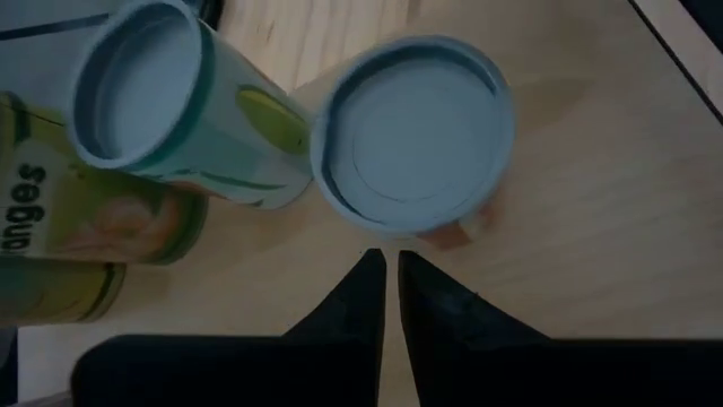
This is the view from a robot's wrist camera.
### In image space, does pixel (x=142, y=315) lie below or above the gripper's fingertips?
below

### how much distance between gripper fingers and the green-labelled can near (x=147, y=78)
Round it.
11 cm

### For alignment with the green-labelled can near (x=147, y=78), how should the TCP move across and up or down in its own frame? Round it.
left 9 cm / up 5 cm

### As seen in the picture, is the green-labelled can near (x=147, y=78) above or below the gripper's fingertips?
above

